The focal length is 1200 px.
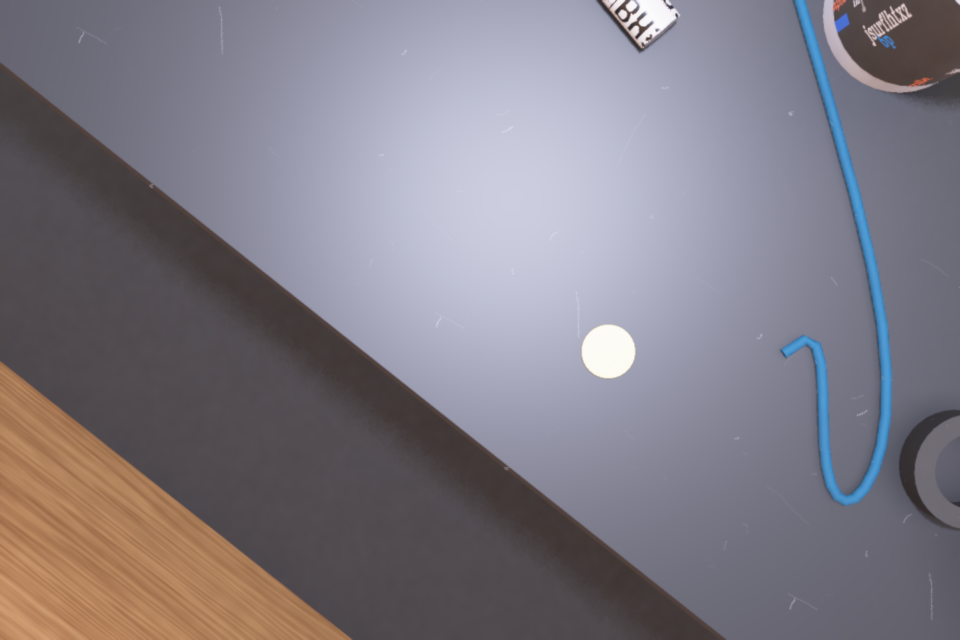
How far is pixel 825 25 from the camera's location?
52.1 cm

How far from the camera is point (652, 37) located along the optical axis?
50.4cm

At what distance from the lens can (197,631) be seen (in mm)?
990

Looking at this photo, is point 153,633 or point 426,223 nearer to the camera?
point 426,223

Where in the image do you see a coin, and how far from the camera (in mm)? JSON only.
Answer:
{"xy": [608, 351], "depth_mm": 524}

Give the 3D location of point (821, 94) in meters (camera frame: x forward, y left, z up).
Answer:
(0.521, -0.148, 0.098)

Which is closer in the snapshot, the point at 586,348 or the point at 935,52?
the point at 935,52

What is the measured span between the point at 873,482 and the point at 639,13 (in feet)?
0.74

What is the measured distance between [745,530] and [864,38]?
214mm

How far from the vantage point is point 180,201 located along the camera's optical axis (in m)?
0.52

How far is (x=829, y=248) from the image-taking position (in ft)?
1.72

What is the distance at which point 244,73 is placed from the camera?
0.52m

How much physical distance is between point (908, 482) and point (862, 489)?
0.02 meters

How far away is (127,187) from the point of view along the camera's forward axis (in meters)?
1.24

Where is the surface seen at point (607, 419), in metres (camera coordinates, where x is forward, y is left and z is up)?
(0.526, -0.056, -0.044)

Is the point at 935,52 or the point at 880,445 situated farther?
the point at 880,445

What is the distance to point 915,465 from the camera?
508mm

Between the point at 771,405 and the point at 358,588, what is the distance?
800mm
